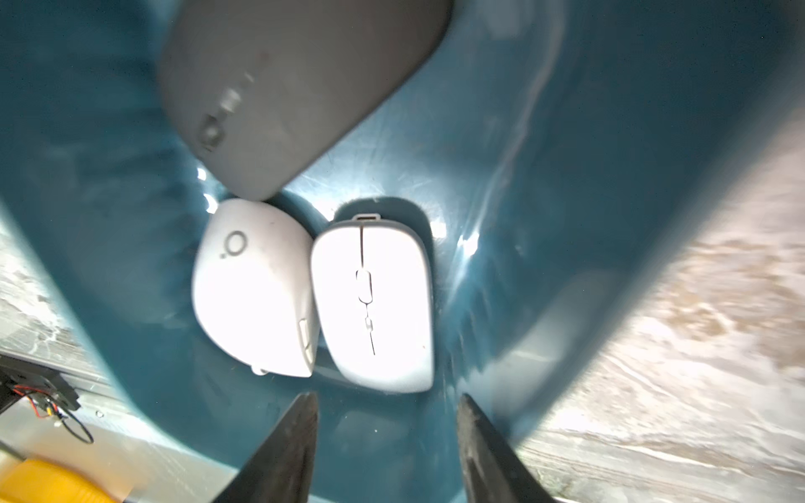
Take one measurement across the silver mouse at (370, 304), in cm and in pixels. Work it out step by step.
Physical span ≈ 5.5 cm
Endpoints: (317, 307), (433, 301)
Apparent span = √((433 - 317)² + (307 - 301)²) = 116 px
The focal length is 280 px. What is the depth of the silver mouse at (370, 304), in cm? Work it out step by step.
Distance from the camera = focal length × physical span / apparent span = 280 × 5.5 / 116 = 13.3 cm
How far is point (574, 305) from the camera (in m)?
0.070
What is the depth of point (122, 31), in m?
0.094
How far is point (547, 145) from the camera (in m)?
0.090
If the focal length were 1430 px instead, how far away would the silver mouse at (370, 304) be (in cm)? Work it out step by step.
Distance from the camera = focal length × physical span / apparent span = 1430 × 5.5 / 116 = 67.8 cm
